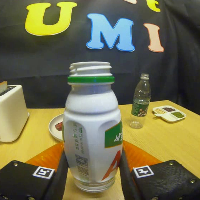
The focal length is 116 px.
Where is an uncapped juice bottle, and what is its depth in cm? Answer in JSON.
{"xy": [92, 129], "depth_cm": 8.0}
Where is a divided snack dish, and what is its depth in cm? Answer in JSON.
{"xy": [169, 113], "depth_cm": 48.1}
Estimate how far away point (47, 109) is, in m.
0.51
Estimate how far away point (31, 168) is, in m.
0.06
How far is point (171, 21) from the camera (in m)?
0.77
